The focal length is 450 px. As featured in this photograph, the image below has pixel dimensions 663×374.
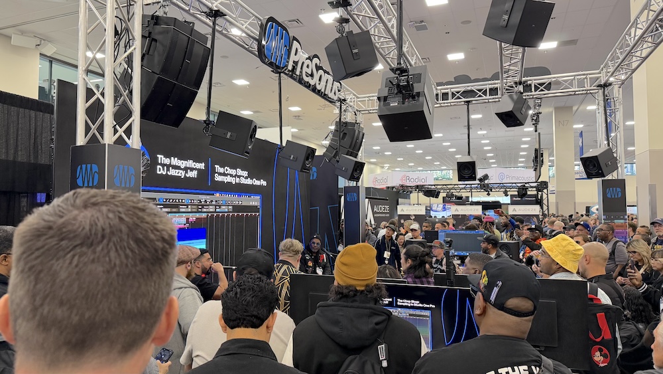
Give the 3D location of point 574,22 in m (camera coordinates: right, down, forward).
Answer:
(4.06, -2.74, 7.55)

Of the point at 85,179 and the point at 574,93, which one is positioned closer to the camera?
the point at 85,179

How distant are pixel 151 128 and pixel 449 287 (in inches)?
170

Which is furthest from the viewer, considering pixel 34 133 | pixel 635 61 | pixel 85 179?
pixel 635 61

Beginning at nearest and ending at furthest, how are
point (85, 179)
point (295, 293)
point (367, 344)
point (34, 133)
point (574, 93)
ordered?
point (367, 344)
point (295, 293)
point (85, 179)
point (34, 133)
point (574, 93)

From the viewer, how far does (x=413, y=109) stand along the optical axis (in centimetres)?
463

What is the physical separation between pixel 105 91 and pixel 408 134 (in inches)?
122

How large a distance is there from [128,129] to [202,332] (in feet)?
11.6

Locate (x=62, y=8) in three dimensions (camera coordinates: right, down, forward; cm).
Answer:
(-388, -256, 652)

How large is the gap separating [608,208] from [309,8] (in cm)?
639

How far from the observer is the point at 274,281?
3068mm

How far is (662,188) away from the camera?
8.42 meters

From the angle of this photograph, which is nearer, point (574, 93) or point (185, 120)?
point (185, 120)

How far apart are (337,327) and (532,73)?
9.90 m

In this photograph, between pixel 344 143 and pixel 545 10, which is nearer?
pixel 545 10

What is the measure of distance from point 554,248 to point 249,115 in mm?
12464

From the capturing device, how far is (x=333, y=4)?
13.9 feet

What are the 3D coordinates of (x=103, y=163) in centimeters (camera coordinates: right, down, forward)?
(-156, -16, 310)

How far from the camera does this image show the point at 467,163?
384 inches

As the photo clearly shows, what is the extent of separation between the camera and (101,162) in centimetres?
310

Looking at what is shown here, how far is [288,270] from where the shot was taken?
316 centimetres

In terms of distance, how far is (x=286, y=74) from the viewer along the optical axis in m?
5.84

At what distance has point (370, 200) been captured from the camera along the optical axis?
1256cm
